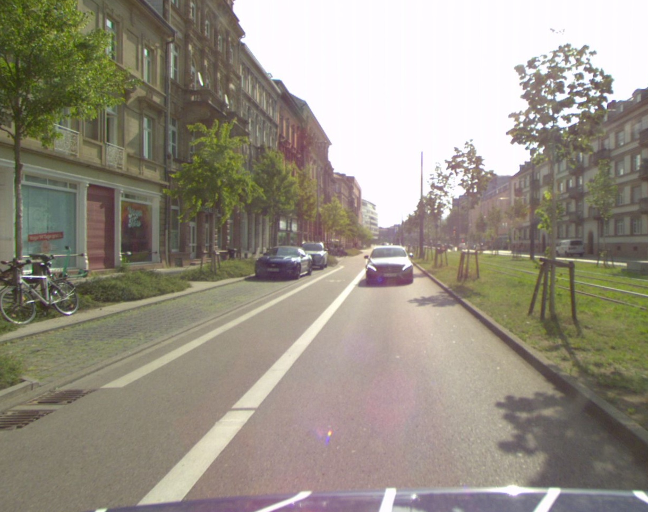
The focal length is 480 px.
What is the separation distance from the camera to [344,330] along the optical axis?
9575 mm

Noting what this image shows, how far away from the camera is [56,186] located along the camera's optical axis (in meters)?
18.7

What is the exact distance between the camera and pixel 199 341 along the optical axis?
9.15 metres

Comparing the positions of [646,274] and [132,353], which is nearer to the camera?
[132,353]

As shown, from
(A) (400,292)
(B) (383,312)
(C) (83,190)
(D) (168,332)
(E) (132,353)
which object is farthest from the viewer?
(C) (83,190)

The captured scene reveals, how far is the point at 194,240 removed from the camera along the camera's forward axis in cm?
3039

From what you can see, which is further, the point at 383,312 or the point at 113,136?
the point at 113,136

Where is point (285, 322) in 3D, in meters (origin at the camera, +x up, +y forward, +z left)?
(-1.44, 10.71, 0.75)

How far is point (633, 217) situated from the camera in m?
44.8

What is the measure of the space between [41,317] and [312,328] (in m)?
5.03

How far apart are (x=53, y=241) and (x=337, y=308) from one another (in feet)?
37.8

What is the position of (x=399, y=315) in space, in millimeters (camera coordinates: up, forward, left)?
(-1369, 11006, -1791)

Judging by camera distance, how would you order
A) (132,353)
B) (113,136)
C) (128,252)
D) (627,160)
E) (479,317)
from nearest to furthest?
1. (132,353)
2. (479,317)
3. (113,136)
4. (128,252)
5. (627,160)

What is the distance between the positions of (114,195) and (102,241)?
207cm

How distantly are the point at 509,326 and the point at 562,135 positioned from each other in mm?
3586

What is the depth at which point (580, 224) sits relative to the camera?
58932 millimetres

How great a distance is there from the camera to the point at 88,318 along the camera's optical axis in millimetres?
10923

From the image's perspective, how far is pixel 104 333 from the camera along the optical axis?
9751 mm

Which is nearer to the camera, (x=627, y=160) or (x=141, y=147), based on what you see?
(x=141, y=147)

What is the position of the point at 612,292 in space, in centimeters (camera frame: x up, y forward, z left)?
(-113, 1380, -892)

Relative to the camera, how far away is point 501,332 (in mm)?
7752

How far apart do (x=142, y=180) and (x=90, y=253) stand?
459 cm

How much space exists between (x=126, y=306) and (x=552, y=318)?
32.2ft
